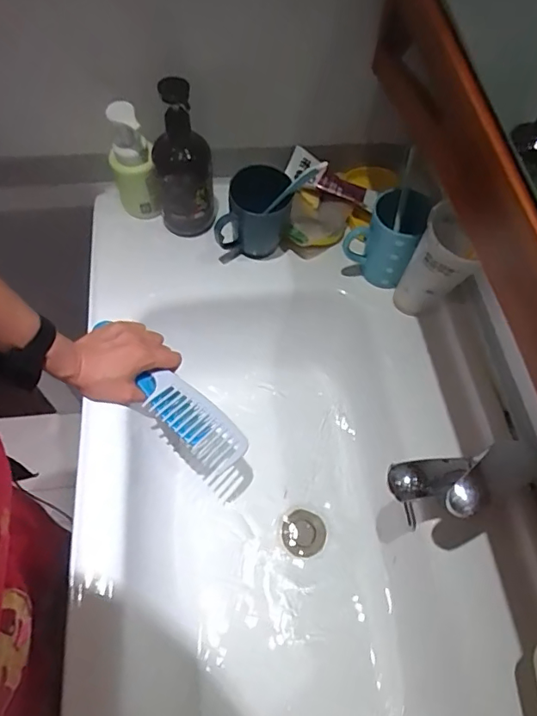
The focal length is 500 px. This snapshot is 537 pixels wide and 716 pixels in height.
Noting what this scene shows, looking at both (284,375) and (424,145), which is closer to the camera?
(424,145)

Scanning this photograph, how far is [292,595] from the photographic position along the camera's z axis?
0.65m

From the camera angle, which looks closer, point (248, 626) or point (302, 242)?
point (248, 626)

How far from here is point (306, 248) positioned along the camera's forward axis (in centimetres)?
72.3

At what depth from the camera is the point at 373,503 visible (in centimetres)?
67.7

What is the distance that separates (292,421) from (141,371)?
24.8 cm

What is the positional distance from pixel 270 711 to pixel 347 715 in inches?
3.41

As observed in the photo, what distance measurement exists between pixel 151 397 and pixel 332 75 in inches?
19.66

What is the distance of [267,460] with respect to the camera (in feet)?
2.38

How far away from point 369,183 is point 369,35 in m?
0.21

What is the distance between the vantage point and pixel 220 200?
30.99 inches

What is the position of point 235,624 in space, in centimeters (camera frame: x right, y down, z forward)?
(-4.1, 33.1, 62.7)

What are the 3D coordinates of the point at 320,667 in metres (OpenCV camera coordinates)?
(0.062, 0.369, 0.602)

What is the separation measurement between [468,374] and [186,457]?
0.40 meters

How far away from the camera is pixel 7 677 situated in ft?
1.41

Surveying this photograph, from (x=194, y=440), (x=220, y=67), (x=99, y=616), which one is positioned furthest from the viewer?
(x=220, y=67)

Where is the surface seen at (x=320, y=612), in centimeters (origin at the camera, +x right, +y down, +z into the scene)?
(6.5, 32.0, 63.5)

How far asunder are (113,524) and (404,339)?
17.53 inches

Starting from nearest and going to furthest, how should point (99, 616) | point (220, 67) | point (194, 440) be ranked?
point (99, 616), point (194, 440), point (220, 67)

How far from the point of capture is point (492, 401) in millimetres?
633

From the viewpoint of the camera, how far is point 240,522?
685 mm

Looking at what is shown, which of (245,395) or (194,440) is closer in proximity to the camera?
(194,440)

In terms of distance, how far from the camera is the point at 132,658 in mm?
590
